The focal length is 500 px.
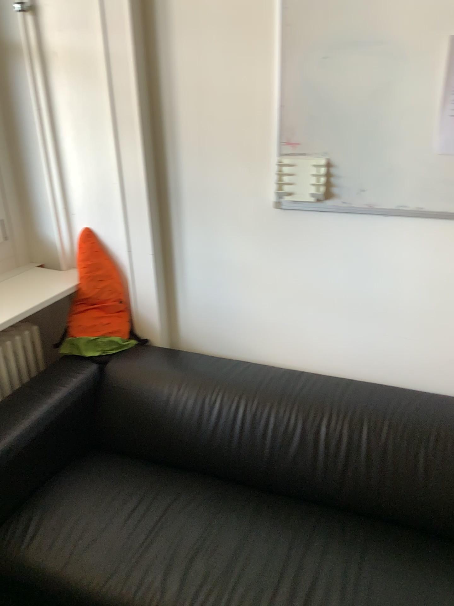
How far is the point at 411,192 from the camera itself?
147 centimetres

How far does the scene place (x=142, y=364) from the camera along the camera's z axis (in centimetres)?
187

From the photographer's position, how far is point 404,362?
169 centimetres

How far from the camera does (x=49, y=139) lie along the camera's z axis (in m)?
1.93

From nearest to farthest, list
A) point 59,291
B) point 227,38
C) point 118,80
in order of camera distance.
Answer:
point 227,38
point 118,80
point 59,291

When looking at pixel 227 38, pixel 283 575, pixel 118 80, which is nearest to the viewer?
pixel 283 575

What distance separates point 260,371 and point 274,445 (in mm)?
326

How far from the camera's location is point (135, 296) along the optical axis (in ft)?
6.63

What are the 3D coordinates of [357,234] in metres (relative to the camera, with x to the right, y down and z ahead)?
(0.42, -0.20, 1.60)

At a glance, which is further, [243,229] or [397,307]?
[243,229]

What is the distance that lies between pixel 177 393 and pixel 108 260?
61 centimetres

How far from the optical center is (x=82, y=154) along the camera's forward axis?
6.22 ft

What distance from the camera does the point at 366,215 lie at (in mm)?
1562

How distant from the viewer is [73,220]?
6.64 ft

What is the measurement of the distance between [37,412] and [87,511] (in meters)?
0.36

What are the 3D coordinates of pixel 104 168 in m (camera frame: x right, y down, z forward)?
(-0.46, -0.48, 1.88)

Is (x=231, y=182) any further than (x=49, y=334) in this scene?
No

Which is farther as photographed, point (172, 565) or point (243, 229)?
point (243, 229)

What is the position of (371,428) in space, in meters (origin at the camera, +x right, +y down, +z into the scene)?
(0.45, 0.41, 1.54)

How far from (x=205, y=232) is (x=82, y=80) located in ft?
2.25

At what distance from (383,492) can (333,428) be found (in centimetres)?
23

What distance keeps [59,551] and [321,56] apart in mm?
1580

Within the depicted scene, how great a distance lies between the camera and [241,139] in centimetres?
165
